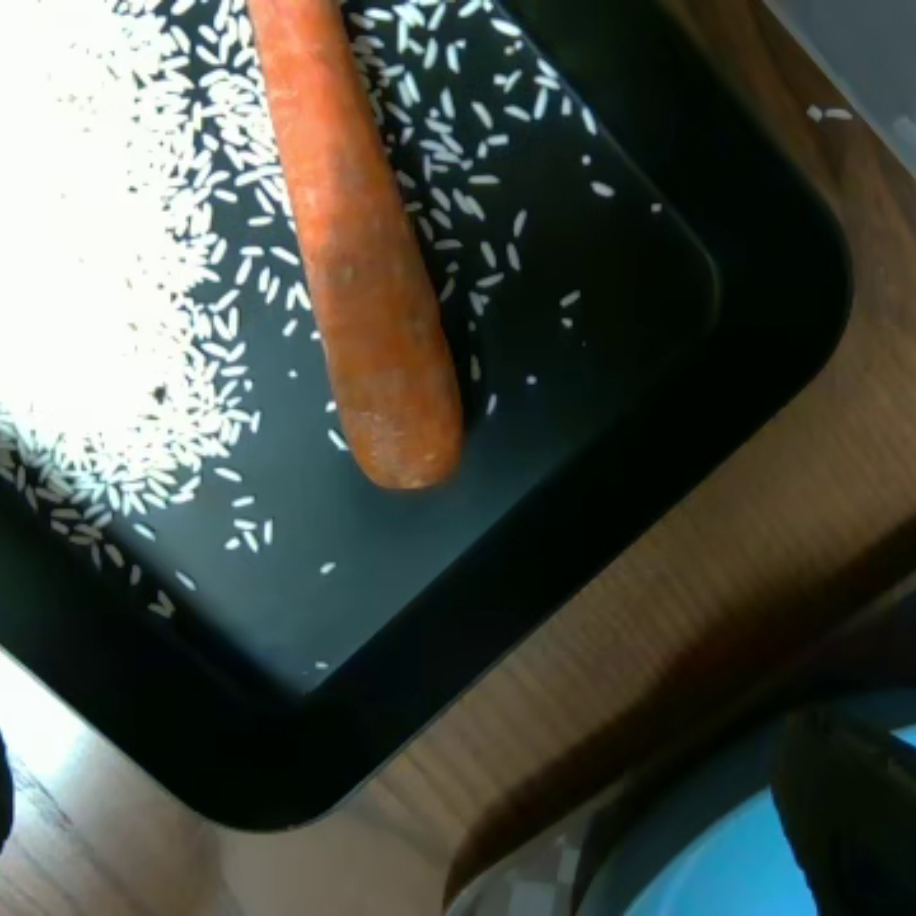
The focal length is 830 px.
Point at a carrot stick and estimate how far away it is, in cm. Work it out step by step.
Location: (375, 309)
Edges: (302, 252), (408, 227)
Span in the image = √((408 - 302)² + (252 - 227)²) = 109 px
Physical span ≈ 2.4 cm
Depth = focal length × physical span / span in the image = 830 × 2.4 / 109 = 18.3 cm
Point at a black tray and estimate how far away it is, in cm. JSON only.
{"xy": [258, 741], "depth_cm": 21.6}
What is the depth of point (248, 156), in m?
0.193
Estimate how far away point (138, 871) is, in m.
0.235
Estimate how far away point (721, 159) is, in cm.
17.5
